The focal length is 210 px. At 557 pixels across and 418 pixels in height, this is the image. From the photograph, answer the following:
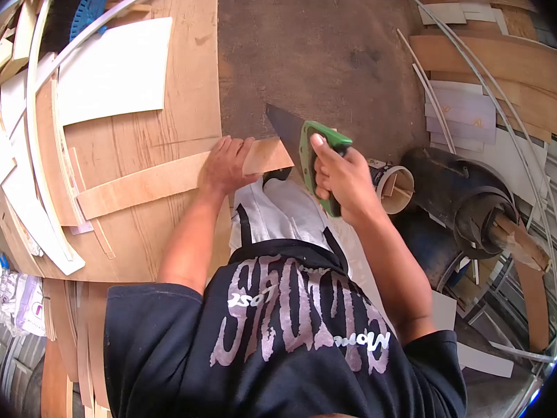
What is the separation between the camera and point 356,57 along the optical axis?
111.8 centimetres

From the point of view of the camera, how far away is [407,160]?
5.008ft

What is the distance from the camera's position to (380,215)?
0.264 m

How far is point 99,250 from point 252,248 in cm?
52.6

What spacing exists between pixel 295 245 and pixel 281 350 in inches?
12.21

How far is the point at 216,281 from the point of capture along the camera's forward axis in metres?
0.320

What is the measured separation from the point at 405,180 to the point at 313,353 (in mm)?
1271

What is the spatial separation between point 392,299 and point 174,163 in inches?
21.36

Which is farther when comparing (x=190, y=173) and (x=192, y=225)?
(x=190, y=173)

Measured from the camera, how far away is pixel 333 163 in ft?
0.888

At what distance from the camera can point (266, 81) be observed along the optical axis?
108.5 cm

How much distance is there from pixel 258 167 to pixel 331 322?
38.7 centimetres

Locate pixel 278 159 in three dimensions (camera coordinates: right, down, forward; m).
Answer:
(-0.001, -0.127, 0.546)

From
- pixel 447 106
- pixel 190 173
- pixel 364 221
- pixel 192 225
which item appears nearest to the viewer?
pixel 364 221

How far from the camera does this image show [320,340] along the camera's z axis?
0.605 ft

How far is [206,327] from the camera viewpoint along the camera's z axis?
0.222 meters

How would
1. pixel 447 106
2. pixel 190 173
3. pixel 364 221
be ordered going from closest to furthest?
pixel 364 221, pixel 190 173, pixel 447 106

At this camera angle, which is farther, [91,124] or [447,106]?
[447,106]

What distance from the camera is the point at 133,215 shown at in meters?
0.504

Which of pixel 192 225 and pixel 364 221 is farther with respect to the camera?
pixel 192 225

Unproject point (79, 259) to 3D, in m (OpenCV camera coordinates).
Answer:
(-0.649, 0.178, 0.458)

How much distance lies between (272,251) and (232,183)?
177 millimetres

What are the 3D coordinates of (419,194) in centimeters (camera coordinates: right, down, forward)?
(110.7, -10.6, 141.1)
